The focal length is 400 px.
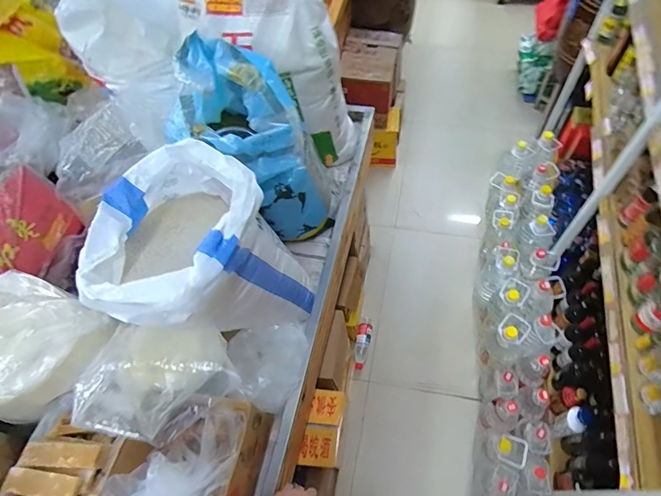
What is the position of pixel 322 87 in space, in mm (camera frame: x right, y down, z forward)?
(-14, -409, 1050)

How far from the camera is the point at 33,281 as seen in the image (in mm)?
848

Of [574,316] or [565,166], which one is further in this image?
[565,166]

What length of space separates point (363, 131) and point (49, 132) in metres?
0.908

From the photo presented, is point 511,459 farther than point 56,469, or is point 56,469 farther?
point 511,459

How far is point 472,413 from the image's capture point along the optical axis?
1.557 m

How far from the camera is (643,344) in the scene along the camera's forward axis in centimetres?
93.2

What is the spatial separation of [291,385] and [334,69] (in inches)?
31.05

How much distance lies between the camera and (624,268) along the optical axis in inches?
42.30

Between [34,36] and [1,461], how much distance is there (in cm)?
131.6

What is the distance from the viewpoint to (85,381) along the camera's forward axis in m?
0.631

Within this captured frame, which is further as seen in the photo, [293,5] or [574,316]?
[574,316]

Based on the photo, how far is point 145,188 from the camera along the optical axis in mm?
692

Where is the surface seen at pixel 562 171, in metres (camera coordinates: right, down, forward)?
(1.123, -0.366, 1.816)

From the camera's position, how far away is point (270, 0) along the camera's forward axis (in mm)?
924

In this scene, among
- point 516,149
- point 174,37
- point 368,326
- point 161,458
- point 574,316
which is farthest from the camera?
point 516,149

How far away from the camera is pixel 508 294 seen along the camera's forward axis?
1.399m

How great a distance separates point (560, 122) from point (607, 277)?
1.309m

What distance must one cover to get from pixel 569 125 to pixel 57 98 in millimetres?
2169

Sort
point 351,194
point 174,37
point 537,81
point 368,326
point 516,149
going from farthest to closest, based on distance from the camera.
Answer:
point 537,81, point 516,149, point 368,326, point 351,194, point 174,37

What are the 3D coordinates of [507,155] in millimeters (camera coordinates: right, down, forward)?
(903, -466, 1945)

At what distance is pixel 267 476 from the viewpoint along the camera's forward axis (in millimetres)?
784

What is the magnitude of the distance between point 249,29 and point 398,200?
53.46 inches
